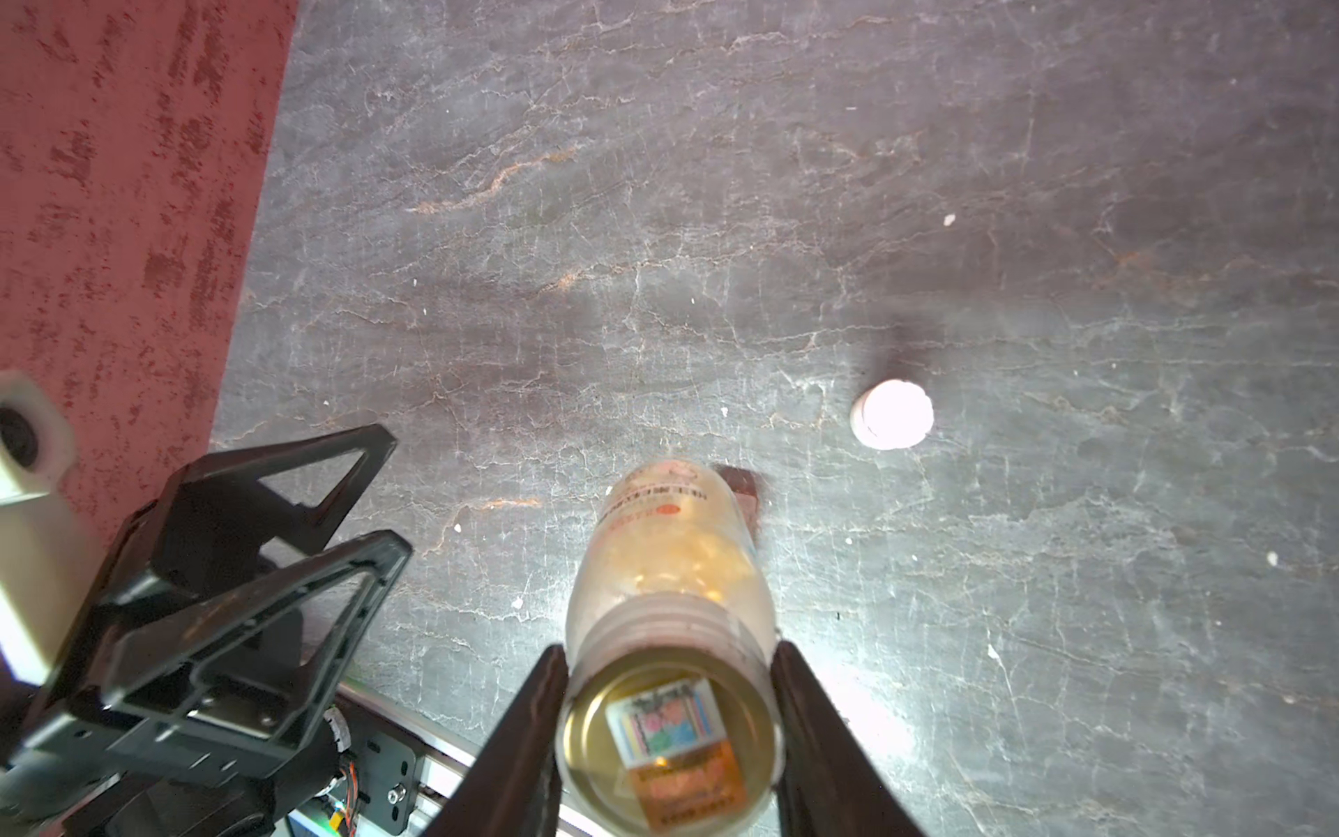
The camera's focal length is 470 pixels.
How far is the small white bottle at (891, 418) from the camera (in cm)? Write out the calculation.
Real span: about 3.2 cm
Edge pixels: (884, 381), (897, 448)
Span in pixels = sqrt((897 - 884)^2 + (448 - 381)^2) = 68 px
Distance from the camera = focal length * real span / span in pixels = 470 * 3.2 / 68 = 22.1 cm
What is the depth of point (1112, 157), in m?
0.274
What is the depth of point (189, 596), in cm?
18.0
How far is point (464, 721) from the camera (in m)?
0.382
